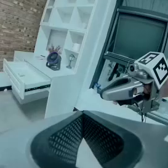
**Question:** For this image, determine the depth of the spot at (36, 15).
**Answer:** around 125.2 cm

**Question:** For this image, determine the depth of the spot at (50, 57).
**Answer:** around 95.8 cm

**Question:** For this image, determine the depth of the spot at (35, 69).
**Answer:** around 94.4 cm

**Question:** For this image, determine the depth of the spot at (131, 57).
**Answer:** around 142.9 cm

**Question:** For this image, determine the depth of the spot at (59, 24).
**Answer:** around 130.7 cm

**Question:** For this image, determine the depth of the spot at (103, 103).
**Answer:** around 145.7 cm

